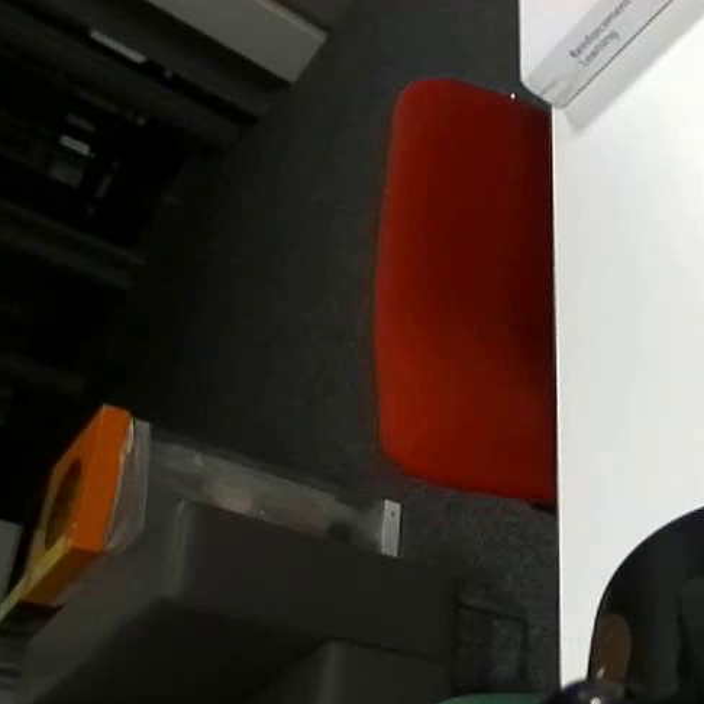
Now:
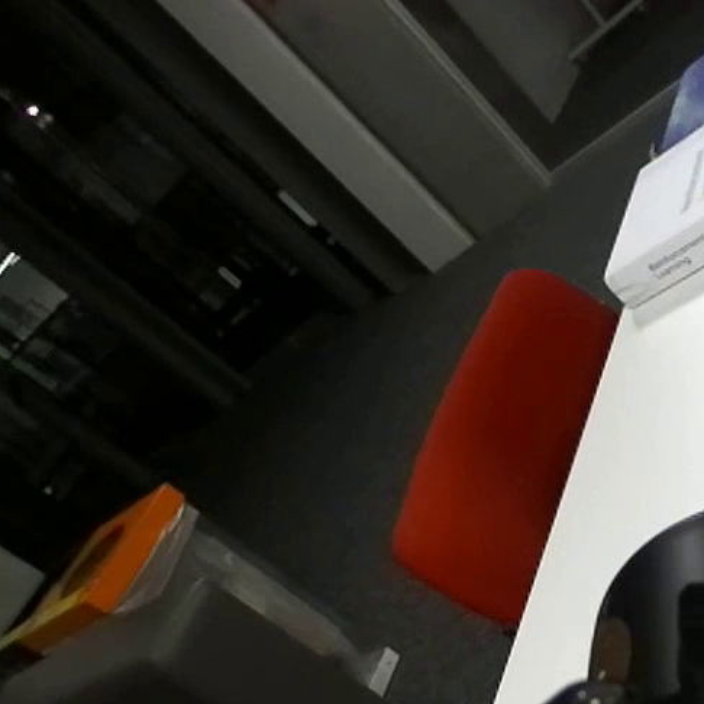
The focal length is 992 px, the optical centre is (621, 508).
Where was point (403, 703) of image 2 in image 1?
[420, 553]
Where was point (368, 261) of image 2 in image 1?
[218, 87]
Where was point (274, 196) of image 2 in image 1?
[86, 38]
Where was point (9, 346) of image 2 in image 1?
out of view
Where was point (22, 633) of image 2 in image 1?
[23, 591]
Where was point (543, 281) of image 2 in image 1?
[449, 91]
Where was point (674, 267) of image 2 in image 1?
[600, 46]
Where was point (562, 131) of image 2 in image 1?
out of view
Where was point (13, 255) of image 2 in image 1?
out of view
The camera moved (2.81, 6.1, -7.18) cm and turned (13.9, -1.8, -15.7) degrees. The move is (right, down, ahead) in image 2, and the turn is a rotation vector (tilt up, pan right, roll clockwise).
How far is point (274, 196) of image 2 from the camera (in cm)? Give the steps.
Same point in image 1: (86, 38)
Lens distortion: small
Corrected for the turn = (86, 38) rotated by (-13.9, 1.8, 15.7) degrees = (272, 202)
Disparity in y = 202 - 196 = 6 px, too small to triangulate
Estimated depth ≈ 489.4 cm
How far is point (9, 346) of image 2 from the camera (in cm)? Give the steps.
Same point in image 1: out of view, so can't triangulate
Estimated depth ≈ 570.4 cm
